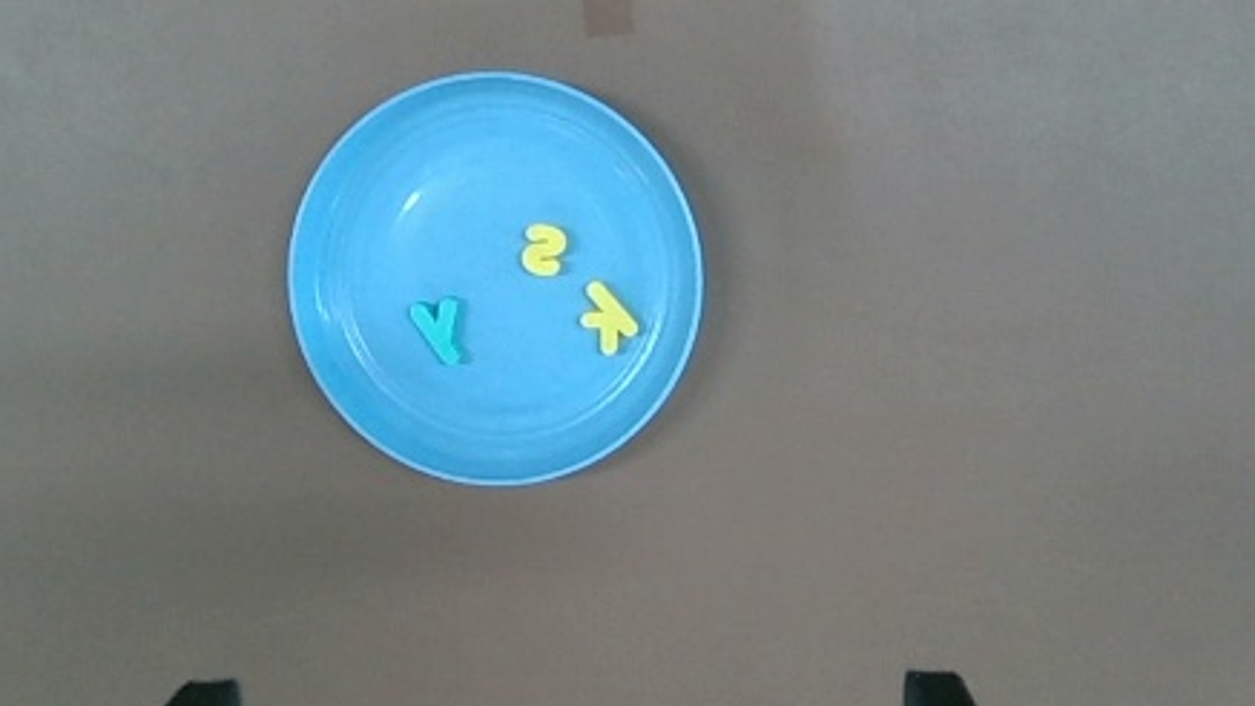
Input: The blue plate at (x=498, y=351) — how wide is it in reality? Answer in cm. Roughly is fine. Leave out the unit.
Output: 20
